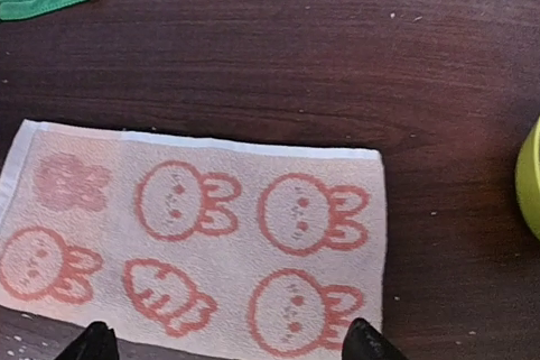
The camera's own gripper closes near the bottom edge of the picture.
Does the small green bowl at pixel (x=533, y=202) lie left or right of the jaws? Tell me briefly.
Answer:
Right, no doubt.
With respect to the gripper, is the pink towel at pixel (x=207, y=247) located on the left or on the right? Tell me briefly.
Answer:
Left, that's it.
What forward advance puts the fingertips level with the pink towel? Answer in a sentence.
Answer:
The pink towel is 4.3 inches ahead.
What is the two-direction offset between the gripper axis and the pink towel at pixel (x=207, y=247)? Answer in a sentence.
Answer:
It's 0.4 inches to the left and 2.2 inches down in the gripper's frame.
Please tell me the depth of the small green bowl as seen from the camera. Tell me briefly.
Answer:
6.9 inches or so.
